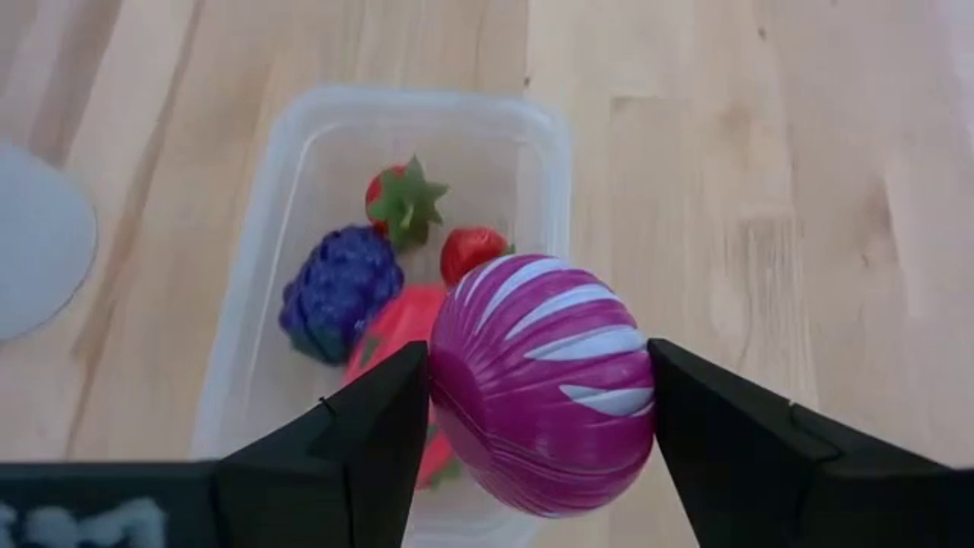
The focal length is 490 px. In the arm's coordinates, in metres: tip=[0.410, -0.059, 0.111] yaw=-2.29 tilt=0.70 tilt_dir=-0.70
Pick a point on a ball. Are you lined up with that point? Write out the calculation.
Ball: at (541, 384)
Going straight down, the gripper lands at: (534, 360)
Offset right in the picture ≈ -0.001 m
Offset up in the picture ≈ -0.008 m
Picture right, in the arm's axes = (cos(yaw), sin(yaw)) = (cos(-2.29), sin(-2.29)) = (-0.659, -0.752)
Picture up, in the arm's axes = (-sin(yaw), cos(yaw)) = (0.752, -0.659)
Move = offset right · picture right + offset up · picture up = -0.001 · (-0.659, -0.752) + (-0.008) · (0.752, -0.659) = (-0.005, 0.006) m
Goal = tip + move = (0.410, -0.059) + (-0.005, 0.006) = (0.405, -0.053) m
Length of the move = √((-0.005)² + 0.006²) = 0.008 m
Lined up (within 0.02 m)? 0.008 < 0.02, so yes
